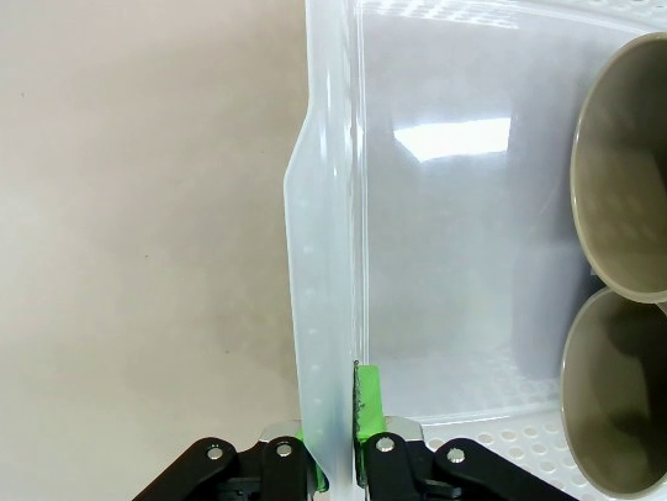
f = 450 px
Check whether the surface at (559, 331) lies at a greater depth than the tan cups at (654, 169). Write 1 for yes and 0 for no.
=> 1
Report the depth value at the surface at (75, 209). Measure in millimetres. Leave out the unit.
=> 161
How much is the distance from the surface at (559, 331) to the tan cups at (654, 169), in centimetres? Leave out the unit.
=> 8.3
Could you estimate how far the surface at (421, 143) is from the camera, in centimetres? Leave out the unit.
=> 15.3
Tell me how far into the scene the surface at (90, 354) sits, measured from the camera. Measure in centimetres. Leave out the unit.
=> 18.3
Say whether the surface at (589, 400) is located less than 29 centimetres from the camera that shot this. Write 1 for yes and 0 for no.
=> 1
